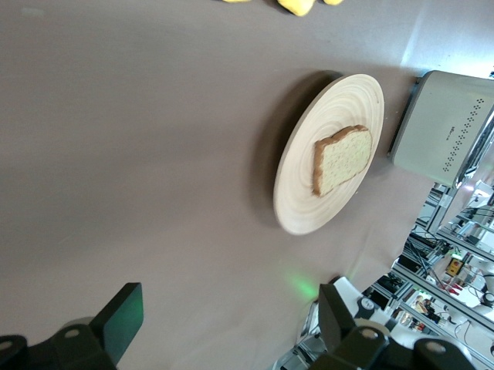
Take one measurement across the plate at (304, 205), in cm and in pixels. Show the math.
Physical size ≈ 29.2 cm
Edge pixels: (289, 232), (367, 75)
Size in the image = √((367 − 289)² + (232 − 75)²) = 175 px
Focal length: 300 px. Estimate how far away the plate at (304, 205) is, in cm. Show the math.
Distance = focal length × physical size / size in the image = 300 × 29.2 / 175 = 50.1 cm
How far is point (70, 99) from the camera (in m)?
0.253
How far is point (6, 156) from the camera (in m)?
0.241
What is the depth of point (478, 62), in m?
0.974
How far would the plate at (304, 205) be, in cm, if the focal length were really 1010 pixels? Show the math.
Distance = focal length × physical size / size in the image = 1010 × 29.2 / 175 = 168.5 cm
